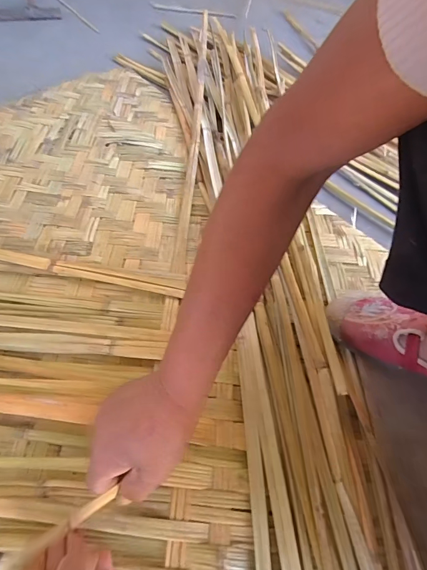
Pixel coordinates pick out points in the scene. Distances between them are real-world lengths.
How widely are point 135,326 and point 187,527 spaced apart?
225 mm

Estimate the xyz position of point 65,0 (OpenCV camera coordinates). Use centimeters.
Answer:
(-45.1, -86.8, 101.6)

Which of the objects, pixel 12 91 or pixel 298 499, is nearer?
pixel 298 499

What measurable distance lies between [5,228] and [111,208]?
0.169m

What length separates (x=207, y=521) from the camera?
1.224 feet

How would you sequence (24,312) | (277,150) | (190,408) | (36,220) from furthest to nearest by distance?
(36,220), (24,312), (190,408), (277,150)

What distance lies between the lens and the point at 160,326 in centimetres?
48.8

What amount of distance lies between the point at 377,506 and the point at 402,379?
0.475 feet

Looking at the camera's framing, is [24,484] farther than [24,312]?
No

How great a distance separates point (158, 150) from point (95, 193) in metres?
0.161

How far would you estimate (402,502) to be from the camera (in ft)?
1.370

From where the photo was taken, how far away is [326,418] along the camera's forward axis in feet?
1.441

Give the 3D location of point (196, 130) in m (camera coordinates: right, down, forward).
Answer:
(-0.035, -0.306, 0.696)

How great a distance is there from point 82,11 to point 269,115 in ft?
3.615

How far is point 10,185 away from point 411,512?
0.701 metres

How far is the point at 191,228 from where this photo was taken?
588 mm

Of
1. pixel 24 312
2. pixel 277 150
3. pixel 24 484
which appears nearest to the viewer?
pixel 277 150

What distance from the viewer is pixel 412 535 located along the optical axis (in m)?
0.400

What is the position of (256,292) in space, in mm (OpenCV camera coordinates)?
(33, 4, 295)

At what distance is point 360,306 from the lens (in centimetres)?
50.0

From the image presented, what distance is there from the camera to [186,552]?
1.177 feet

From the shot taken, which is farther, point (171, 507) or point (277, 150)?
point (171, 507)

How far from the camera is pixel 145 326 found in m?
0.489
